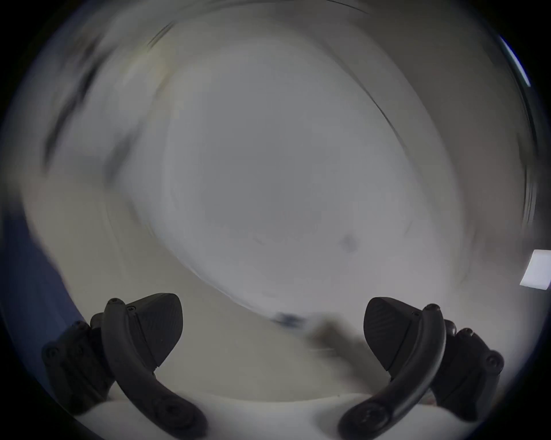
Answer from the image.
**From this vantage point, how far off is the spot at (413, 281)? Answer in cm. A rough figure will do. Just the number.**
165

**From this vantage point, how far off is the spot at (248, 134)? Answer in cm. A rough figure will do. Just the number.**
112

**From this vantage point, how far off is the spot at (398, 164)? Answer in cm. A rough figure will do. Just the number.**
155

